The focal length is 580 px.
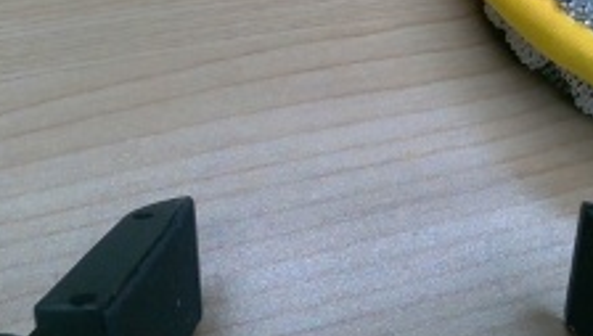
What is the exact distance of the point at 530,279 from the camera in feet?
0.356

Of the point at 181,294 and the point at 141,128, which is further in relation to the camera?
the point at 141,128

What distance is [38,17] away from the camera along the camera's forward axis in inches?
5.86

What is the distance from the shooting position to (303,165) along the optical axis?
124 millimetres

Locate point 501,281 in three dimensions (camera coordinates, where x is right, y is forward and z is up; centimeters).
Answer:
(4.0, 10.9, -2.2)

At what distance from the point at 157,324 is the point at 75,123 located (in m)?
0.071

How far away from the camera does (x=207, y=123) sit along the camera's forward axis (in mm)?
130

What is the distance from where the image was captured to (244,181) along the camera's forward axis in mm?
122

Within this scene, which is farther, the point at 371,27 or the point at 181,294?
the point at 371,27

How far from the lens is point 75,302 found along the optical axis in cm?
6.4

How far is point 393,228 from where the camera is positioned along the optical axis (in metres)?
0.115

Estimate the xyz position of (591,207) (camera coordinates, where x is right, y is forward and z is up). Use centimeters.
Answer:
(4.5, 8.5, -0.6)

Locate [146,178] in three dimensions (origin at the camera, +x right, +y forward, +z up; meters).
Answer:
(-0.031, 0.123, -0.002)

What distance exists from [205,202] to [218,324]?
2.6cm

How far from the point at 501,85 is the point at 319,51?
1.75 inches

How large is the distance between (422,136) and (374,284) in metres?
0.037

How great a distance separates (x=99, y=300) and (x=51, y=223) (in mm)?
61

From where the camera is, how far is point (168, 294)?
0.077 metres

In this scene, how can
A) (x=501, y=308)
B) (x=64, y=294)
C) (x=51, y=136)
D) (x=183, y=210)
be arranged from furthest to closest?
(x=51, y=136) → (x=501, y=308) → (x=183, y=210) → (x=64, y=294)

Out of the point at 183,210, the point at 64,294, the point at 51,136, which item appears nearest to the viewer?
the point at 64,294

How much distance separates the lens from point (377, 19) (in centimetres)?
14.7

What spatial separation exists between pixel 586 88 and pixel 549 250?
0.115 feet

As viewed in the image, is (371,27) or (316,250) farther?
(371,27)
